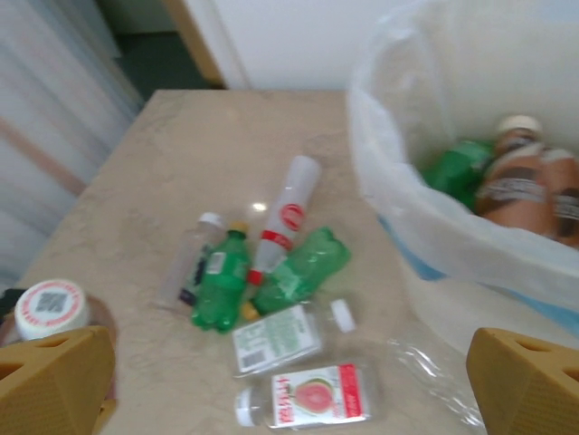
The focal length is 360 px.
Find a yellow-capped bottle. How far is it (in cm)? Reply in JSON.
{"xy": [222, 282], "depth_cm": 47.2}
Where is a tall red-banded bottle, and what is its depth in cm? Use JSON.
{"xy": [285, 218], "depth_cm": 50.7}
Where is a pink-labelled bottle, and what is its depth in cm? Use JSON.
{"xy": [312, 399], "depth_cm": 37.5}
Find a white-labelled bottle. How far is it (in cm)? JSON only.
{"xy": [281, 336], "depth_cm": 42.5}
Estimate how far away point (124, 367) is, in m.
0.509
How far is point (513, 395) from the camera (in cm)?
7.6
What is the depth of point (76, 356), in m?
0.080
